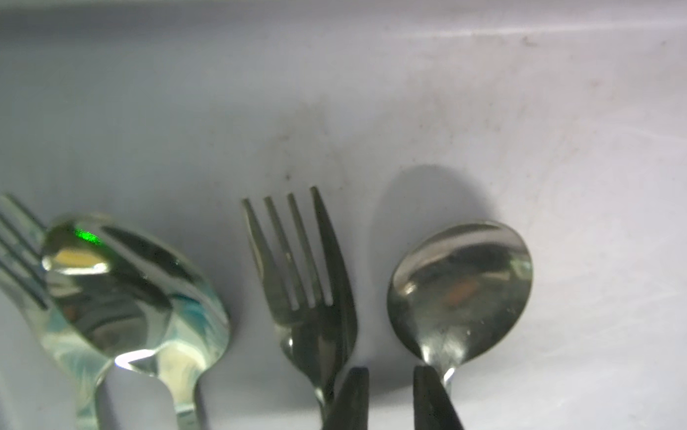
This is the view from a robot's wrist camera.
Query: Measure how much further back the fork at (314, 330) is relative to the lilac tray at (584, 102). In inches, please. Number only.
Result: 0.9
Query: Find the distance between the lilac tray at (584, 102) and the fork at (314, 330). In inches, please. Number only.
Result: 3.5
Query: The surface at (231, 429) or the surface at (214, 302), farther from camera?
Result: surface at (231, 429)
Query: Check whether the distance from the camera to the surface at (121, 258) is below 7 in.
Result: Yep.
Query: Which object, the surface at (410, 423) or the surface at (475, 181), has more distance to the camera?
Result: surface at (410, 423)
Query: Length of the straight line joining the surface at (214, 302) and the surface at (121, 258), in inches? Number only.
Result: 0.9
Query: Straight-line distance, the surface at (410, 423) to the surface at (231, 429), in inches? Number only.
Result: 2.2
